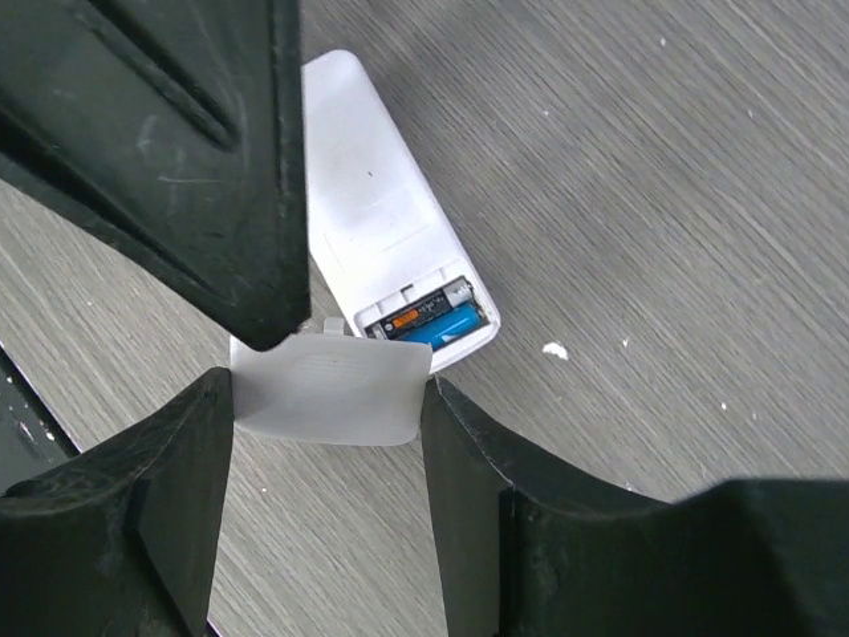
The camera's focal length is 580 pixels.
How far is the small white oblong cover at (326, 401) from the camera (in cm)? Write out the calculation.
True size ≈ 2.9 cm
Endpoints: (323, 443), (332, 334)
Size in pixels = √((332 − 323)² + (443 − 334)²) = 109 px
Depth = focal length × true size / size in pixels = 580 × 2.9 / 109 = 15.4 cm
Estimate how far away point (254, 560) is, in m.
0.250
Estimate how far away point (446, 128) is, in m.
0.240
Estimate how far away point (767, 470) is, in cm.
22.3
